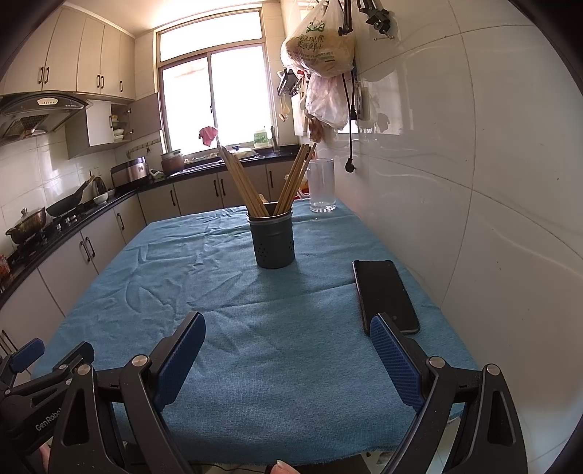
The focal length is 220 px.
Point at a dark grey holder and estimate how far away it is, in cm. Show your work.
Pixel: (272, 234)
Opposite edges: (253, 241), (293, 238)
Apparent span = √((293 - 253)² + (241 - 238)²) = 40 px
True span ≈ 7.0 cm
Depth = focal length × true span / apparent span = 220 × 7.0 / 40 = 38.5 cm
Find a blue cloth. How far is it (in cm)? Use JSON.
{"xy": [288, 379], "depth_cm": 21.1}
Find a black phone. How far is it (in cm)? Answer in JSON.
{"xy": [381, 290], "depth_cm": 30.8}
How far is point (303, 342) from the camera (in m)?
0.255
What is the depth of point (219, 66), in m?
1.578
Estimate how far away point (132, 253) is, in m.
0.522
